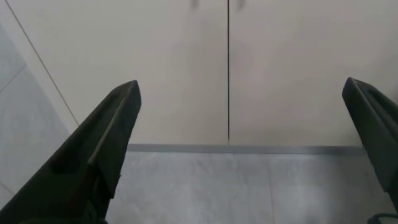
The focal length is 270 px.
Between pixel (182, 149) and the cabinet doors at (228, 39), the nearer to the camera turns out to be the cabinet doors at (228, 39).
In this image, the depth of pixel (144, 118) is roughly 719mm.
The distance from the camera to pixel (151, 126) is 743mm.
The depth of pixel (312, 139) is 750mm.
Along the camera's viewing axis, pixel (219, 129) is 743mm out.
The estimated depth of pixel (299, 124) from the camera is 708mm.
